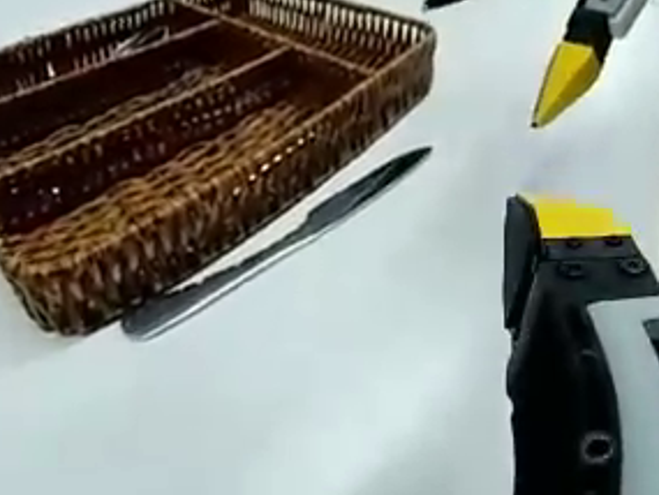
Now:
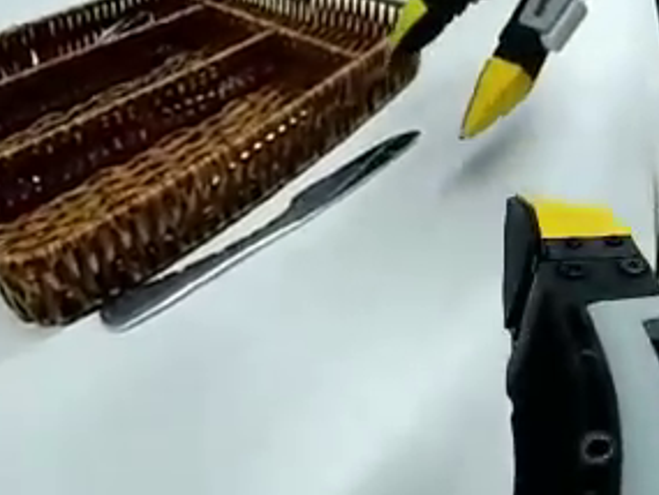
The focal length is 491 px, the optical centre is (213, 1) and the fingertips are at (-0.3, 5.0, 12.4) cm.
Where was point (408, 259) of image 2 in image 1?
[420, 272]
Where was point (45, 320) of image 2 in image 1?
[66, 329]
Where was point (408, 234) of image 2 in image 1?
[420, 248]
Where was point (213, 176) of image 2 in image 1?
[234, 189]
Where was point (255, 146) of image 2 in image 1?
[275, 159]
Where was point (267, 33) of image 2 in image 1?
[282, 49]
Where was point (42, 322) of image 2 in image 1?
[64, 331]
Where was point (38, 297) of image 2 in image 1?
[60, 307]
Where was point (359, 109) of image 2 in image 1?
[374, 125]
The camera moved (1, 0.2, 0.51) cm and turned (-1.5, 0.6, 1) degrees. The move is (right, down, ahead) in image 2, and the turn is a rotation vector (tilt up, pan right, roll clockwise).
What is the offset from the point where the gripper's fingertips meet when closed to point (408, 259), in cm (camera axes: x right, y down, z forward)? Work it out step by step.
Same point in image 1: (420, 272)
Lens distortion: too large to triangulate
Depth by eye ≈ 21.0 cm
Right of the camera ≈ 9.9 cm
Down from the camera ≈ 13.1 cm
From the fingertips = (right, down, depth) − fingertips = (9.9, 13.1, 21.0) − (-0.3, 5.0, 12.4) = (10.2, 8.1, 8.6) cm
If I closed now, would that point be between the fingertips? no
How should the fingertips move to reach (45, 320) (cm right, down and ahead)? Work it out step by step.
Same point in image 1: (66, 329)
Lens distortion: too large to triangulate
Depth by eye ≈ 18.5 cm
Right of the camera ≈ -7.9 cm
Down from the camera ≈ 15.0 cm
From the fingertips = (right, down, depth) − fingertips = (-7.9, 15.0, 18.5) − (-0.3, 5.0, 12.4) = (-7.6, 10.0, 6.1) cm
If I closed now, would that point be between the fingertips? no
